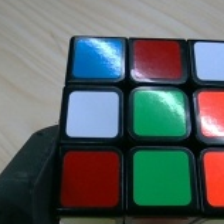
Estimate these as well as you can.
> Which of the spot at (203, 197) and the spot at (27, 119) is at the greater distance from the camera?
spot at (27, 119)
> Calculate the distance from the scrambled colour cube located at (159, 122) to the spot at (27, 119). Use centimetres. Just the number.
12.6
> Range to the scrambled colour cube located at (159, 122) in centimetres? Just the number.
7.6
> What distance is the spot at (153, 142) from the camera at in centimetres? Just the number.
7.5
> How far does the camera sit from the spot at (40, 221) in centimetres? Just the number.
6.7
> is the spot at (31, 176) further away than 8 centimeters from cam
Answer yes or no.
no
